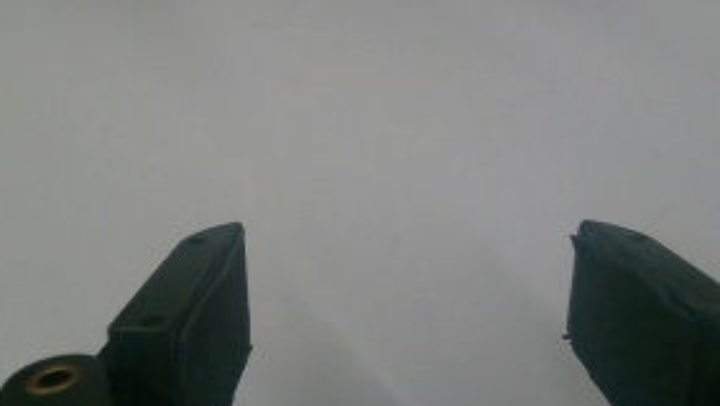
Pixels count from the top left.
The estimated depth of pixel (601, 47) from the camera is 249 mm.
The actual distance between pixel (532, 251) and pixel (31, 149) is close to 183 mm.
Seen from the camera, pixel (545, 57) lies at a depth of 244 mm.
